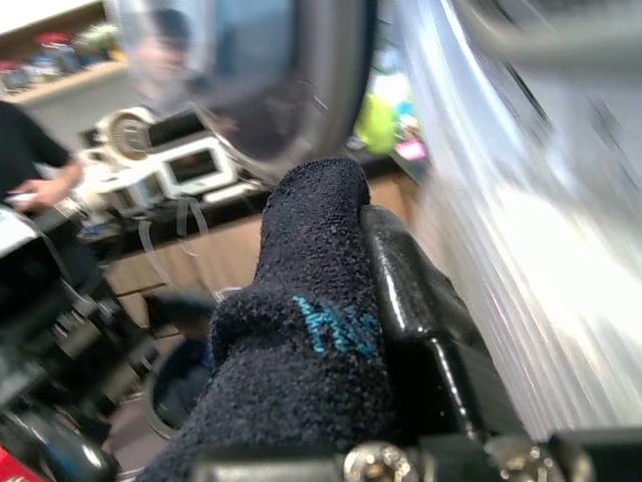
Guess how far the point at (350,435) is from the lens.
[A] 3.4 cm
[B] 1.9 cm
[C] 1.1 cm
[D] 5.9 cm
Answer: D
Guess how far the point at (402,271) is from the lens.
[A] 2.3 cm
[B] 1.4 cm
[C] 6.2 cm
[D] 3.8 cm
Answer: C
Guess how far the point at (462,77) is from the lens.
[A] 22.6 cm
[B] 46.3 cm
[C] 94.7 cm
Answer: A
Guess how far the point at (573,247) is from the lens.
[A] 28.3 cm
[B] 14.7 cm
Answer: B
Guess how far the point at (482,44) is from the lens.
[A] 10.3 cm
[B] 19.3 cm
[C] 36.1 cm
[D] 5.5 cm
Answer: B
